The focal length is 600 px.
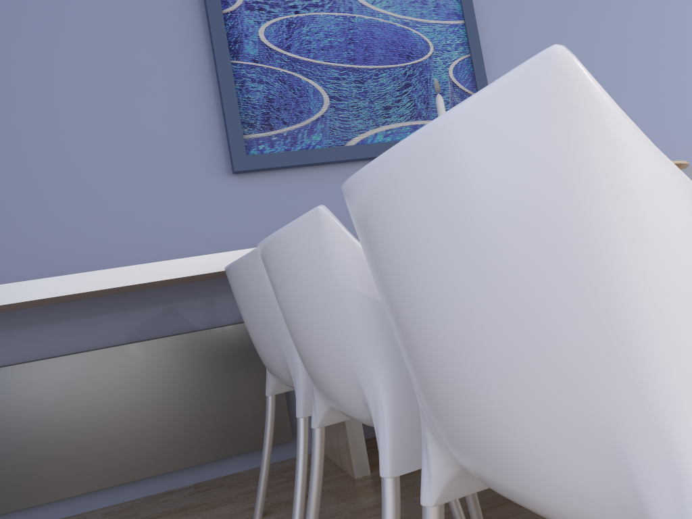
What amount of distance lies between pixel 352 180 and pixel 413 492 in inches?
58.4

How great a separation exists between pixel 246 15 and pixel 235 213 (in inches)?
32.7

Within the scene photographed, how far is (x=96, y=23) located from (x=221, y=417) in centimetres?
164

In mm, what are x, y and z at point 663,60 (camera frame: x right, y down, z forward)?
(1733, -1087, 3274)

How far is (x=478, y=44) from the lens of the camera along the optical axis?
2.84 metres

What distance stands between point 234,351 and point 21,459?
818 mm

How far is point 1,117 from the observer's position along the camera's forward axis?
225 cm

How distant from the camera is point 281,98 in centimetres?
252

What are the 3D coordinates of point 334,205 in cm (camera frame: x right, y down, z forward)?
(-5, -24, 262)

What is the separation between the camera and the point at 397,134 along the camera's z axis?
2.67 meters

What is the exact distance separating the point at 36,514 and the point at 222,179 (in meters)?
1.43

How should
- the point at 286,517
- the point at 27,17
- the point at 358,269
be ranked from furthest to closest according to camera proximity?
1. the point at 27,17
2. the point at 286,517
3. the point at 358,269

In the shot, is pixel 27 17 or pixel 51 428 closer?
pixel 51 428

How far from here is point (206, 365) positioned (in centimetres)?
232

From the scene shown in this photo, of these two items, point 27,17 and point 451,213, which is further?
point 27,17

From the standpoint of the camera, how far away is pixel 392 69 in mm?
2691

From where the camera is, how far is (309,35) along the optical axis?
2585 mm

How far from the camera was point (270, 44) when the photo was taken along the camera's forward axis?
2529 mm

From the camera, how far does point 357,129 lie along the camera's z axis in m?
2.61

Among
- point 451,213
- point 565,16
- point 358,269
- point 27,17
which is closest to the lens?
point 451,213

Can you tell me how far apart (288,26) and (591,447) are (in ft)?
8.02

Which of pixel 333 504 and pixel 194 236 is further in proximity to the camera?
pixel 194 236

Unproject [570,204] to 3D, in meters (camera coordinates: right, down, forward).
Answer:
(0.15, -0.04, 0.40)
